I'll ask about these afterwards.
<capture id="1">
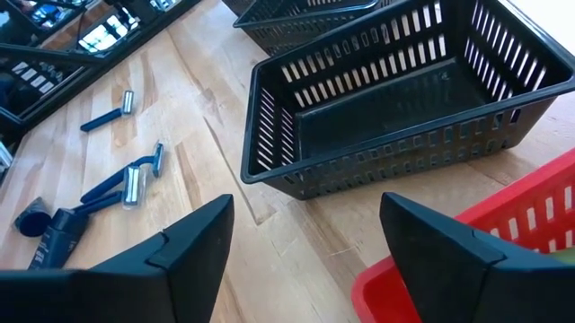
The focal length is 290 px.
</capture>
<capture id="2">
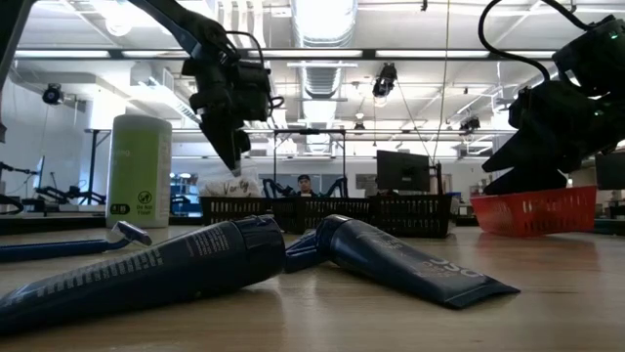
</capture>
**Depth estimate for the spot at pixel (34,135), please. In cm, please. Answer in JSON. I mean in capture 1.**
{"estimate_cm": 58.2}

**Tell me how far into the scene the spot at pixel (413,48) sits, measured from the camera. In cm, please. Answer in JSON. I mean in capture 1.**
{"estimate_cm": 20.9}

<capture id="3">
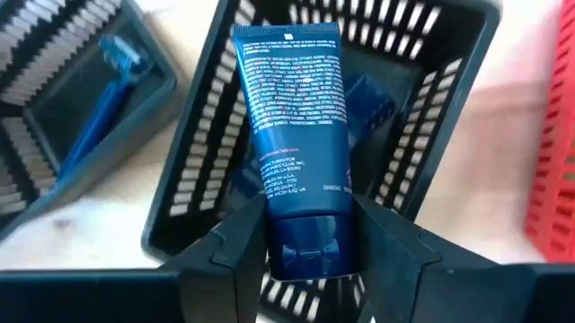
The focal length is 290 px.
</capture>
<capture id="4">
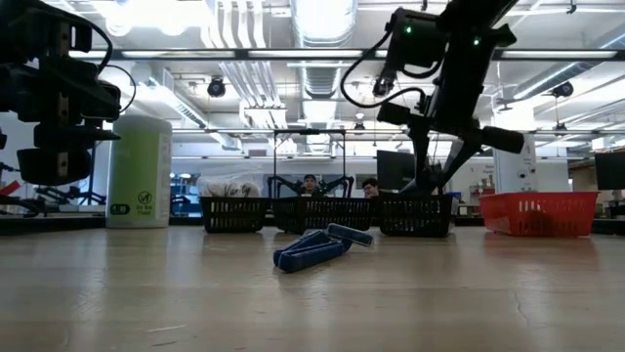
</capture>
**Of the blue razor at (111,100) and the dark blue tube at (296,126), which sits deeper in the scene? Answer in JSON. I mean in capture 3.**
{"estimate": "blue razor"}

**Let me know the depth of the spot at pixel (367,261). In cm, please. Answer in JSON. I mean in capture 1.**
{"estimate_cm": 16.1}

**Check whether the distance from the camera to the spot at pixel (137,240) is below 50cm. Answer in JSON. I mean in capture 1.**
{"estimate": true}

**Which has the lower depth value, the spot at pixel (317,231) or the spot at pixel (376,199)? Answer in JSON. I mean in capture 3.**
{"estimate": "spot at pixel (317,231)"}

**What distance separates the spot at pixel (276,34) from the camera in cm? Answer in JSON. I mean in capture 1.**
{"estimate_cm": 28.0}

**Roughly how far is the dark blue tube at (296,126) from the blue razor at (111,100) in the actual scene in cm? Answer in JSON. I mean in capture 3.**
{"estimate_cm": 17.3}

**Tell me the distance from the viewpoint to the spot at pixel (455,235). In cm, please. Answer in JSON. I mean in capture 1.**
{"estimate_cm": 7.3}

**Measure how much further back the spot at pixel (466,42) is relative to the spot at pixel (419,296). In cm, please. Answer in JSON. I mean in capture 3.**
{"estimate_cm": 5.2}

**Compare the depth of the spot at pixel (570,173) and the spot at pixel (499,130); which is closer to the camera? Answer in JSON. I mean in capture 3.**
{"estimate": "spot at pixel (570,173)"}

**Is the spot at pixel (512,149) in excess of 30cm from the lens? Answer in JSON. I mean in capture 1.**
{"estimate": false}

